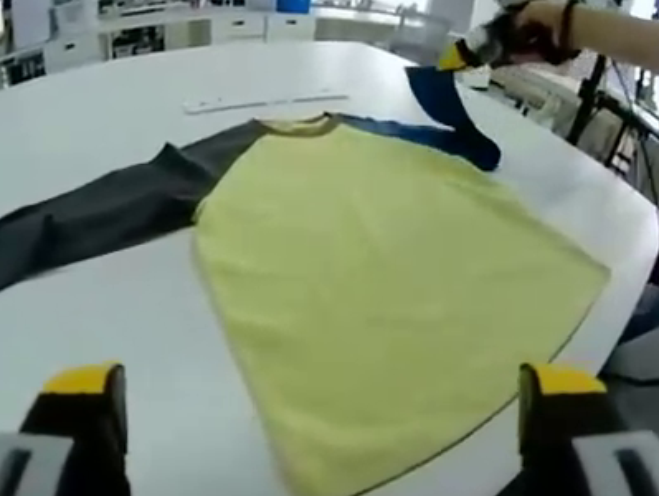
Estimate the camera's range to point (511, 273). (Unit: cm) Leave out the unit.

29

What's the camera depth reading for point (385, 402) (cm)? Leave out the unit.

19

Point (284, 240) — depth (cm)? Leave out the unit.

29

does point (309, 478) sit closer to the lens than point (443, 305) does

yes

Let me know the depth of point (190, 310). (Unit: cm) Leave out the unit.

23

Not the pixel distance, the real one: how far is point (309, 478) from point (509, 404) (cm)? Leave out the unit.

14

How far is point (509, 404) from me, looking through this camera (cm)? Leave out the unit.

20

